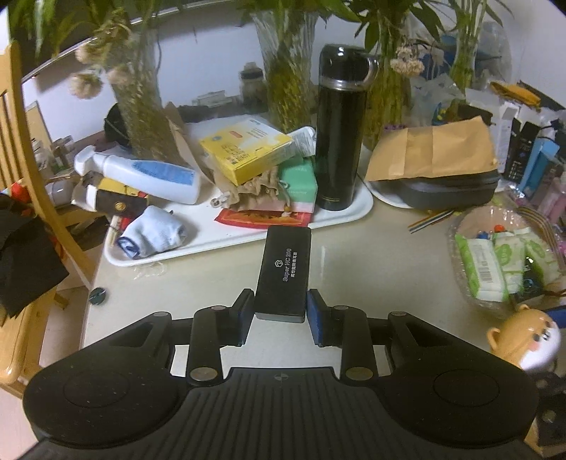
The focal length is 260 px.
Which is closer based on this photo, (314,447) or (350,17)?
(314,447)

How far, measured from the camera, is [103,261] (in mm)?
346

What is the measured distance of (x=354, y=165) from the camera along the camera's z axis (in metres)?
0.356

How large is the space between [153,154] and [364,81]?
1.175 feet

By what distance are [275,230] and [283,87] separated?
0.296 metres

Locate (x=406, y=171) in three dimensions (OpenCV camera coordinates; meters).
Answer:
(0.173, -0.090, 0.327)

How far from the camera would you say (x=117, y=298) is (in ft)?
0.991

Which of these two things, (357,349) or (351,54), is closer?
(357,349)

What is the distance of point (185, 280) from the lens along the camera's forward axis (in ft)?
1.058

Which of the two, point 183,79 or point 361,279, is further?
point 183,79

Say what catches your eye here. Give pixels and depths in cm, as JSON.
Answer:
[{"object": "beige table", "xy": [371, 269], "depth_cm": 32.3}]

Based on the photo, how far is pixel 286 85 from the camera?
364 mm

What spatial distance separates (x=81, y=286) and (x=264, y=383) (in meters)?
1.120

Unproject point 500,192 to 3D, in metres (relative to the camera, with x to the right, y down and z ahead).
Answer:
(0.465, -0.092, 0.408)

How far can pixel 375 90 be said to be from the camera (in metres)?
0.444

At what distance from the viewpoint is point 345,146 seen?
328 mm

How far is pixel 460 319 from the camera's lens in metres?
0.259

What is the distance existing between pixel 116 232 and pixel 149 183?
96mm
